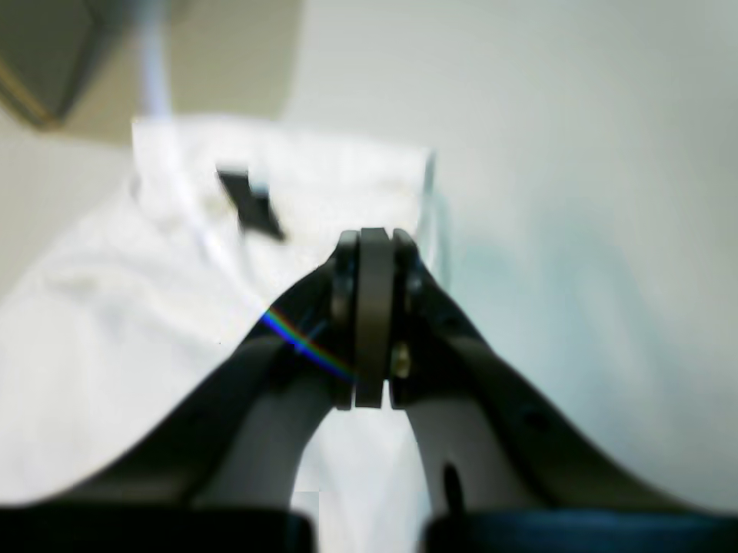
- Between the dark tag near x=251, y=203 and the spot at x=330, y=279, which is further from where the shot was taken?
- From the camera's viewpoint, the farther of the spot at x=330, y=279 and the dark tag near x=251, y=203 is the dark tag near x=251, y=203.
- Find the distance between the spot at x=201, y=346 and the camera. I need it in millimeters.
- In camera coordinates, the spot at x=201, y=346 has a depth of 209 millimeters.
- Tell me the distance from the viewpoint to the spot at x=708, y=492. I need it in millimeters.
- The distance from the camera to the spot at x=708, y=492 is 181 millimeters.
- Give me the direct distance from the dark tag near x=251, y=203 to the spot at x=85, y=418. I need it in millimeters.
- Going straight from the dark tag near x=251, y=203 to the spot at x=85, y=418 covers 129 millimeters.
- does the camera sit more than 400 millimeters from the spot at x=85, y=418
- no
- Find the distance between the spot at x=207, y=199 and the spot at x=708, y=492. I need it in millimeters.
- The spot at x=207, y=199 and the spot at x=708, y=492 are 277 millimeters apart.
